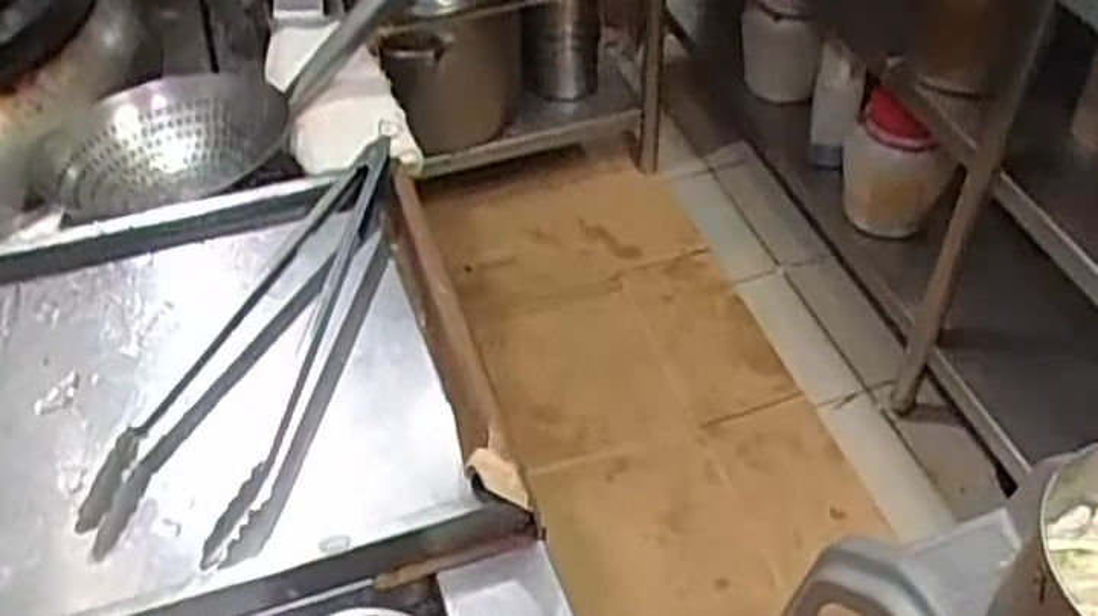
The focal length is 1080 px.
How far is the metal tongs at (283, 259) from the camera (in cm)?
82.7
